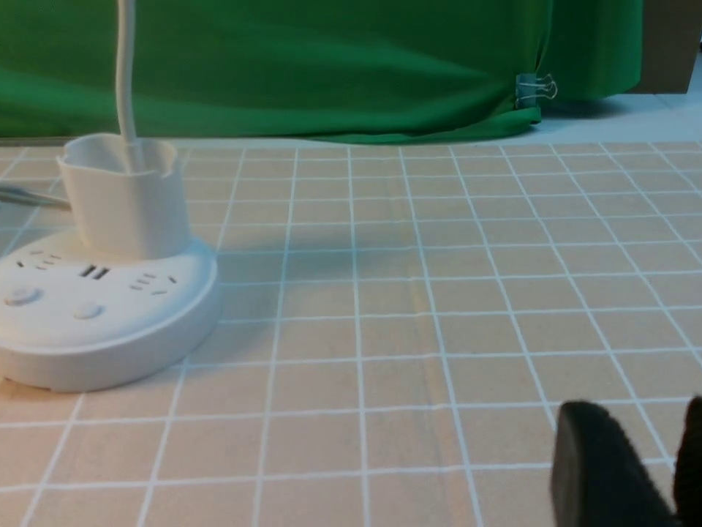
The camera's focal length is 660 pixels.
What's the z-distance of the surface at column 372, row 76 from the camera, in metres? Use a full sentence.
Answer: The camera is separated from the surface at column 372, row 76 by 0.631 m.
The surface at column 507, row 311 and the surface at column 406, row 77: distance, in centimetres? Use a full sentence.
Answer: The real-world distance between the surface at column 507, row 311 and the surface at column 406, row 77 is approximately 31.3 cm.
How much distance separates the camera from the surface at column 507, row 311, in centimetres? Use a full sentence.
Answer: From where the picture was taken, the surface at column 507, row 311 is about 40.3 cm away.
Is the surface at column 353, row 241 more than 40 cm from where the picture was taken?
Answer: Yes.
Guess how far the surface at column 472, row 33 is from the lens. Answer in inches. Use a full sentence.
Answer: The distance between the lens and the surface at column 472, row 33 is 24.4 in.
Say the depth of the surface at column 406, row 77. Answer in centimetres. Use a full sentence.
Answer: The camera sees the surface at column 406, row 77 at a depth of 63.4 cm.
